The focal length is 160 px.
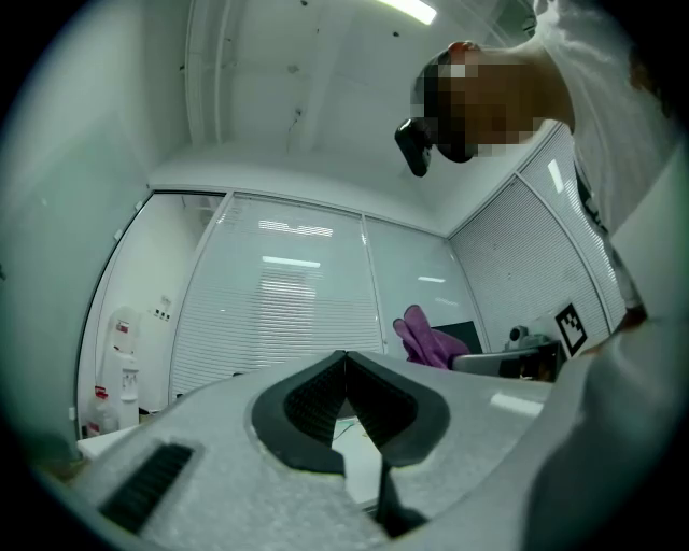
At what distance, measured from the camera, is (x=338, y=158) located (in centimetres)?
212.3

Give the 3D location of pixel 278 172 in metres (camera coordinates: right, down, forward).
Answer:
(-0.726, -1.105, 1.539)

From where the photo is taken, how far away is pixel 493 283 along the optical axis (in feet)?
4.506

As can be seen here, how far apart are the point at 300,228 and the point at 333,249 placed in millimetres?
322

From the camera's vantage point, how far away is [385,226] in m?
1.665

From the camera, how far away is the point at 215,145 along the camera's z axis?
4.890 ft

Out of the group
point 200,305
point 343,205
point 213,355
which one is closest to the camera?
point 213,355

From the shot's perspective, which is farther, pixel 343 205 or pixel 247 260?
pixel 343 205

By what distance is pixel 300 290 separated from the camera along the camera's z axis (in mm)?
1029

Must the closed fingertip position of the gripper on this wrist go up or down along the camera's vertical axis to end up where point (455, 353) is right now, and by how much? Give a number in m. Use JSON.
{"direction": "down", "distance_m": 0.033}

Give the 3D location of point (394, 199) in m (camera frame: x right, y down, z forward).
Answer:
(0.670, -0.998, 2.026)

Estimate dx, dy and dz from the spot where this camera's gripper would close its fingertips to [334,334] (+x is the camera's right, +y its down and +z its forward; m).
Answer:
(-0.071, 0.315, 0.838)

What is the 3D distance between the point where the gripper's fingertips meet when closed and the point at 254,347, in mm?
898

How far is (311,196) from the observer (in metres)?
1.504

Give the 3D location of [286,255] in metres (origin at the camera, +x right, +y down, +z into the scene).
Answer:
(-0.415, -0.130, 1.125)

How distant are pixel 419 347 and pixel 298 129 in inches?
107.42

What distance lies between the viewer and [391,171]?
250.5 cm

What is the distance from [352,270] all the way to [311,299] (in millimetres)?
397

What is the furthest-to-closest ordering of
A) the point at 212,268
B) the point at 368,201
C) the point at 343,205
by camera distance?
the point at 368,201 > the point at 343,205 > the point at 212,268

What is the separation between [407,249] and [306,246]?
3.327 ft

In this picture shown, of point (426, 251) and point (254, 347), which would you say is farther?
point (426, 251)

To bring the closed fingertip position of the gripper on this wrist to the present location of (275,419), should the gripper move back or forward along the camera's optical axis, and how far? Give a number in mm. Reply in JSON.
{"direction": "back", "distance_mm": 68}

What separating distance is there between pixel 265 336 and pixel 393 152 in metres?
2.963

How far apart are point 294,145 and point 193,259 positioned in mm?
2108

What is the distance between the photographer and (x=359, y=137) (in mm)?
1967

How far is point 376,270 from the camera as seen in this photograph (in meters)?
1.313
